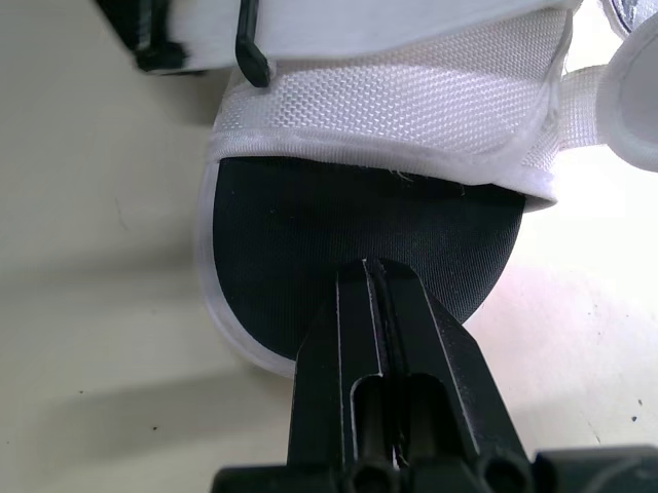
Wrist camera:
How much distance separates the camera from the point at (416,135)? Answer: It's roughly 93 millimetres from the lens.
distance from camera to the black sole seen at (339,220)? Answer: It's 105 millimetres away.
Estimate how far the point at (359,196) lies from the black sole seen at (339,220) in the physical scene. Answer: 9 millimetres
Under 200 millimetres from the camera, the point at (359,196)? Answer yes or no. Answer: Yes
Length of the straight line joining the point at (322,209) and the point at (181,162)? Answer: Around 44 millimetres.
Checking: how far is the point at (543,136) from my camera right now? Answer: It's about 107 millimetres away.
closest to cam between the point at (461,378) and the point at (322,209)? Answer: That would be the point at (461,378).
